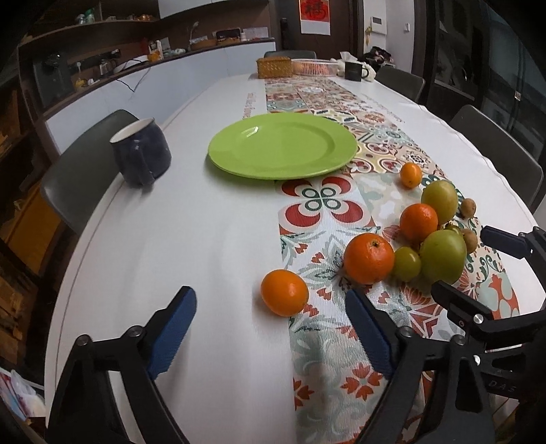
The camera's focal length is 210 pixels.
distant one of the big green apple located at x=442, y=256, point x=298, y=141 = Point x=298, y=141.
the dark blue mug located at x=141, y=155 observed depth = 9 inches.
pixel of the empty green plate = x=284, y=144
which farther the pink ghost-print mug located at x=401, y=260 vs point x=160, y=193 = Not in view.
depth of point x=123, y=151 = 9 inches.
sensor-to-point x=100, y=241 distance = 8 inches.
